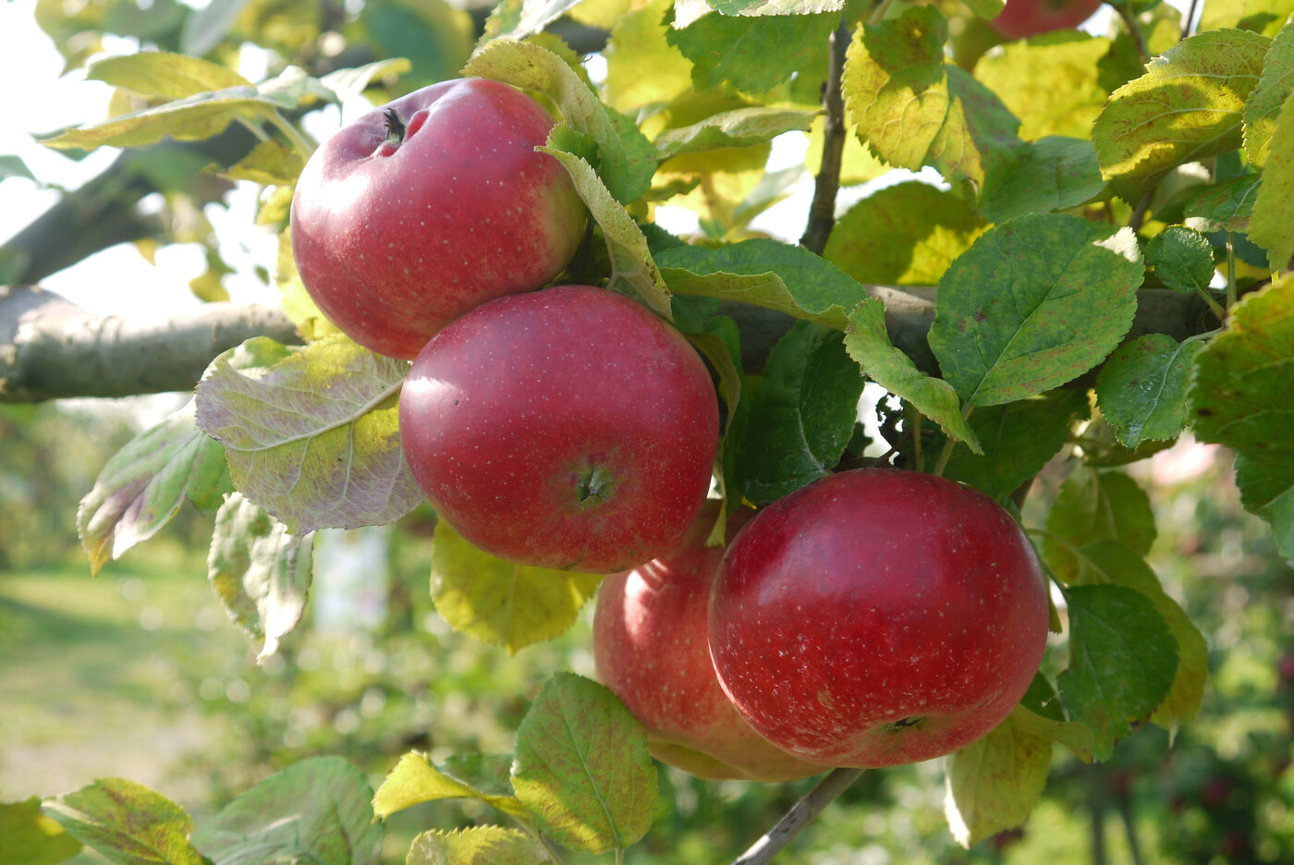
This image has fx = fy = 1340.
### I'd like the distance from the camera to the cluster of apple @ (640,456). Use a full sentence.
The estimated depth of the cluster of apple @ (640,456) from the camera is 29.0cm.

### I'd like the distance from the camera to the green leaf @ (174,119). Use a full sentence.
The estimated depth of the green leaf @ (174,119) from the camera is 37.5cm.

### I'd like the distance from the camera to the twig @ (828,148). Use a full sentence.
The estimated depth of the twig @ (828,148) from the camera is 37.3cm.

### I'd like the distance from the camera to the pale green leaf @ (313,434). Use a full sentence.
The estimated depth of the pale green leaf @ (313,434) from the camera is 32.4cm.

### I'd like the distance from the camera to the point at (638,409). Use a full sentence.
The estimated depth of the point at (638,409) from the camera is 28.8cm.

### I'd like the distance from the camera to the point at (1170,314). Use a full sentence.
The estimated depth of the point at (1170,314) from the camera is 32.1cm.

